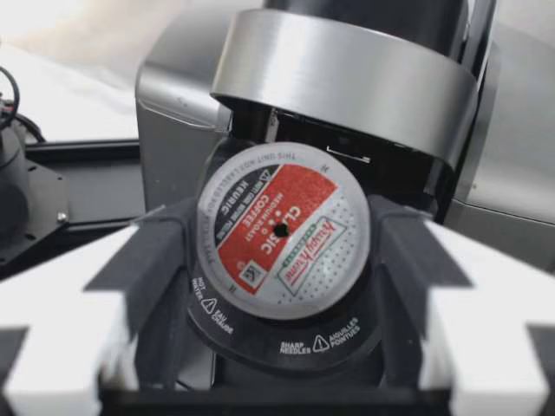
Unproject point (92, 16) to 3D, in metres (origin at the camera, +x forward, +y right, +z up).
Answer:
(0.826, -0.273, 0.299)

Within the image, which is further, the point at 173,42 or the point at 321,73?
the point at 173,42

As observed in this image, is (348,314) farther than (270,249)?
Yes

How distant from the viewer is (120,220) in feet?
1.993

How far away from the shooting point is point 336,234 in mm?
119

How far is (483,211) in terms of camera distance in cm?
25.9

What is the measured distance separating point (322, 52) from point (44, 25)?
79.8 centimetres

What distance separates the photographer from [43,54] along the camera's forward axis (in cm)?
86.5

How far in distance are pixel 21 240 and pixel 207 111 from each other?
1.166ft

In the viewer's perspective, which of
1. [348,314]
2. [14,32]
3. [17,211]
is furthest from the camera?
[14,32]

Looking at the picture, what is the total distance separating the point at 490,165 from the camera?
0.851 feet

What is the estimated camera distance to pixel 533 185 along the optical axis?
0.257 metres

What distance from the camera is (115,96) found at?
0.867 meters

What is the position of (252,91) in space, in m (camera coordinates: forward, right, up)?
(0.177, -0.007, 0.040)

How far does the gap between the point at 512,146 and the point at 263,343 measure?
156 mm

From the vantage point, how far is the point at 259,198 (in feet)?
0.397

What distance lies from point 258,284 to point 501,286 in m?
0.059

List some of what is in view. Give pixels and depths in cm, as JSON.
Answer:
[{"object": "capsule container", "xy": [285, 342], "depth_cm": 20.7}, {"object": "raised silver lid", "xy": [347, 69], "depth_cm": 16.7}]
